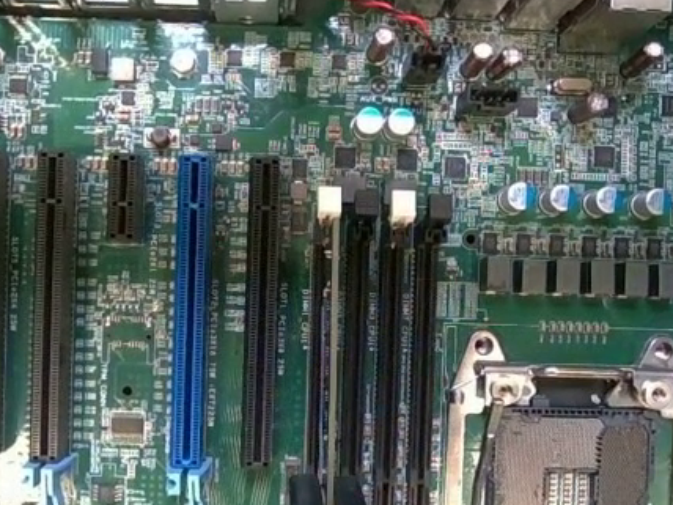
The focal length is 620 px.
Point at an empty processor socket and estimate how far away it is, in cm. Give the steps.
Pixel: (571, 491)
Endpoints: (491, 494), (645, 500)
Size in the image = √((645 - 491)² + (500 - 494)²) = 154 px
Actual size ≈ 4.8 cm
Depth = focal length · actual size / size in the image = 620 · 4.8 / 154 = 19.3 cm
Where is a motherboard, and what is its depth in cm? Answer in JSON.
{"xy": [137, 394], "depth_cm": 18.7}
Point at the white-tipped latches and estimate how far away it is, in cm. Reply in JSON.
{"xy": [327, 206], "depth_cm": 16.9}
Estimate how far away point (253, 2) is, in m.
0.175
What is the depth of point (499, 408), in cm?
18.6
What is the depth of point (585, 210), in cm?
18.7
